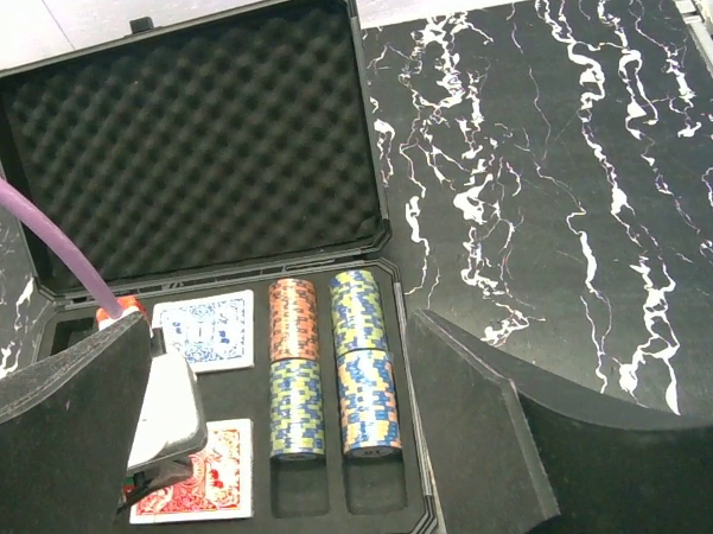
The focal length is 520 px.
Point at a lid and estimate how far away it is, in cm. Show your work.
Position in the image: (182, 137)
Edge pixels: (159, 28), (222, 272)
Span in the image = sqrt((222 - 159)^2 + (272 - 28)^2) = 252 px
True span ≈ 20.9 cm
Distance = focal length * true span / span in the image = 520 * 20.9 / 252 = 43.1 cm
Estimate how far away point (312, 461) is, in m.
0.378
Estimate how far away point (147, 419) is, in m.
0.214
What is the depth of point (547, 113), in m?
0.518
